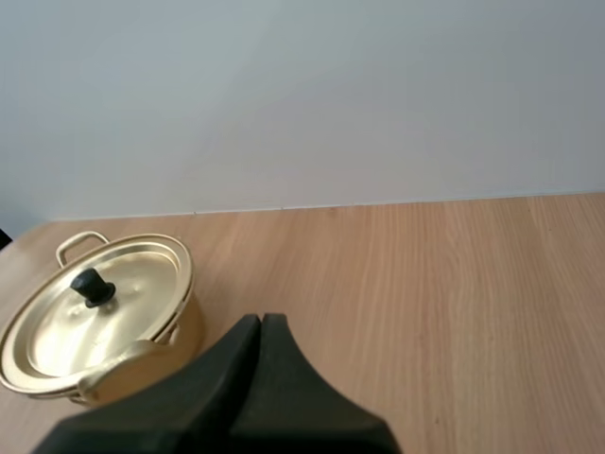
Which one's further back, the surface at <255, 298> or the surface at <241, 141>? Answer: The surface at <241, 141>
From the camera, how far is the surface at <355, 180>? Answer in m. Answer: 0.432 m
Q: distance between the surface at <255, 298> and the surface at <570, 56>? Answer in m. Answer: 0.352 m
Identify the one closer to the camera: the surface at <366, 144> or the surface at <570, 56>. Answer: The surface at <570, 56>
